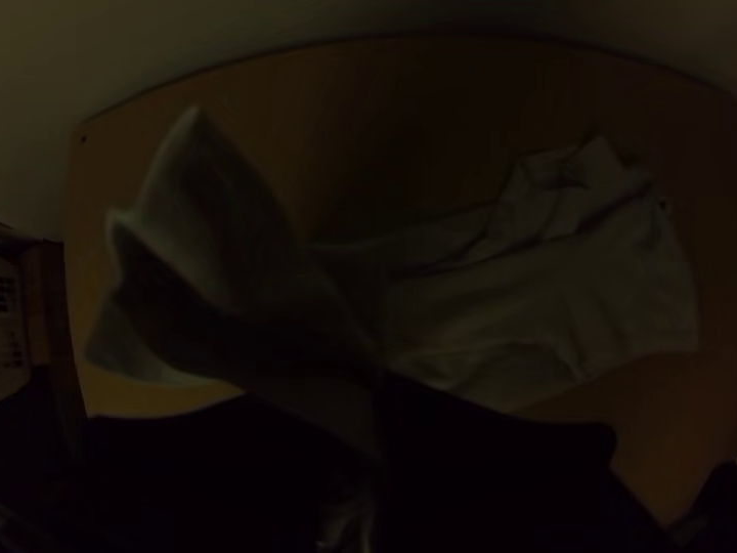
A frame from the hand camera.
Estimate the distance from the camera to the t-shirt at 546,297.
276 millimetres

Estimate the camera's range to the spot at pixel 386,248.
273 millimetres

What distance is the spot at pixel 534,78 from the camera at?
304 millimetres

